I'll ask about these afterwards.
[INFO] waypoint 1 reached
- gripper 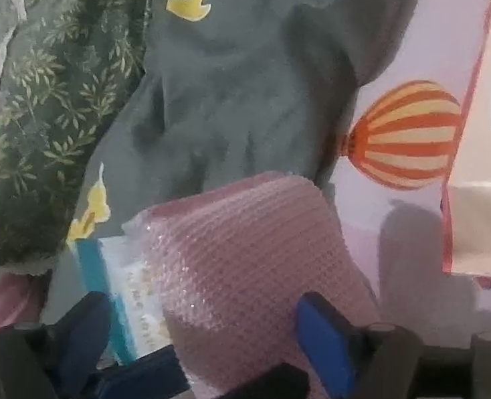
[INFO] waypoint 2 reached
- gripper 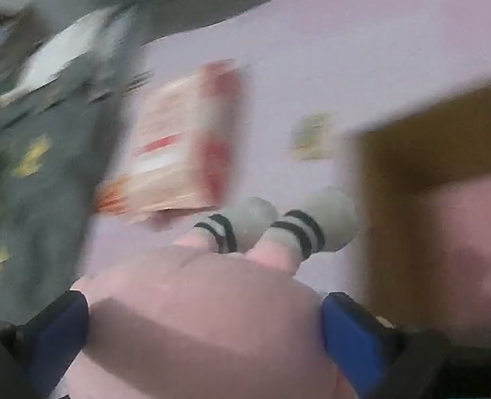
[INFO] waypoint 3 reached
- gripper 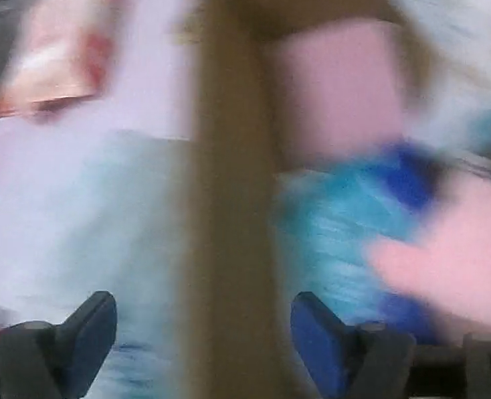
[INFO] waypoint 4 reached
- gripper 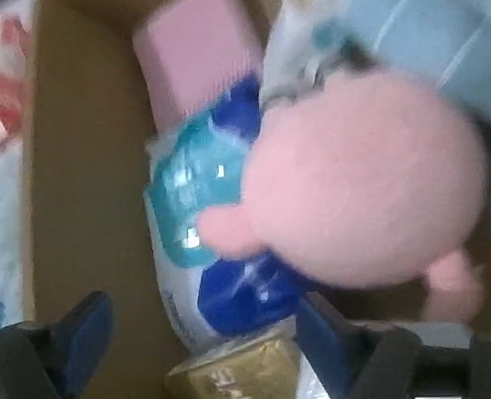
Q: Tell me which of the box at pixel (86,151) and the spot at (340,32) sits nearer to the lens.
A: spot at (340,32)
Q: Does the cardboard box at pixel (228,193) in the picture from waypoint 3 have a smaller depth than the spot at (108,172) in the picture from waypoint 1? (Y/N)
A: Y
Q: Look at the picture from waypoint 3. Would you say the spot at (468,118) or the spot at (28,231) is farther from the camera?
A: spot at (28,231)
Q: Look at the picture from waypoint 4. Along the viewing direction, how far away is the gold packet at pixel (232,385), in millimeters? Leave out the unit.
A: 205
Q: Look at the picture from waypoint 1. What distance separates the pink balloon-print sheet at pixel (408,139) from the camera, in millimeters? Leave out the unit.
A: 251
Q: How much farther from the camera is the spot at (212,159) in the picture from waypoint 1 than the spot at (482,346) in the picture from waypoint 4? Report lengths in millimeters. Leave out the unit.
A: 210
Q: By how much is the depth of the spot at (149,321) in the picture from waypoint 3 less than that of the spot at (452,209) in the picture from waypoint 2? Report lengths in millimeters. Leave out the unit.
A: 86
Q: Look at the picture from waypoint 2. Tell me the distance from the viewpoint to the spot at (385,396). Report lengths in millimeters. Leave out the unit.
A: 71
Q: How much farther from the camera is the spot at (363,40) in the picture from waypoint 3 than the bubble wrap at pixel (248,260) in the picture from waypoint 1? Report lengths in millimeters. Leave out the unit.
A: 172
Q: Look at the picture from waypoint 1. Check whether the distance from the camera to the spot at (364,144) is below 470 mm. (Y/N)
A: Y
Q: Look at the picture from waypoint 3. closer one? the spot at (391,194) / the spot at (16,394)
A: spot at (16,394)
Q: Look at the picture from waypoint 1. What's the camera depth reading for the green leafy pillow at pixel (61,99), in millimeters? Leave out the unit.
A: 445
